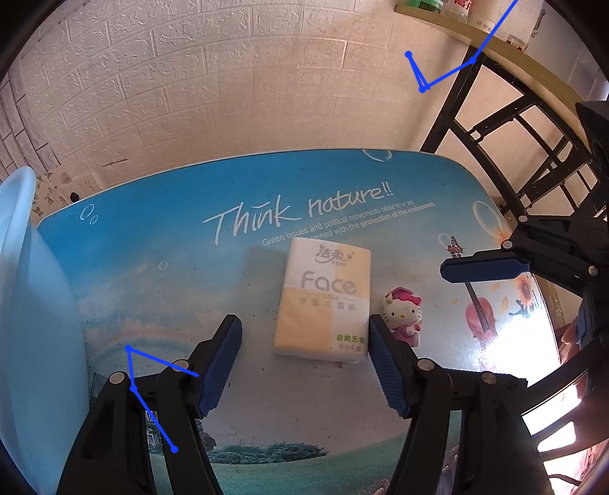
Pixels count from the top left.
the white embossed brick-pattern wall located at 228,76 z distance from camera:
36 centimeters
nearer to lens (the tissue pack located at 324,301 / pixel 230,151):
The tissue pack located at 324,301
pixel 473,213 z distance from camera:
19 centimeters
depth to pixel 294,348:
10 centimeters
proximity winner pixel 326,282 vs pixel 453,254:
Pixel 326,282
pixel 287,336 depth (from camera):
10 centimeters
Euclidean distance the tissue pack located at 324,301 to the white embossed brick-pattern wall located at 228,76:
50 centimeters
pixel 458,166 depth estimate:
23 centimeters
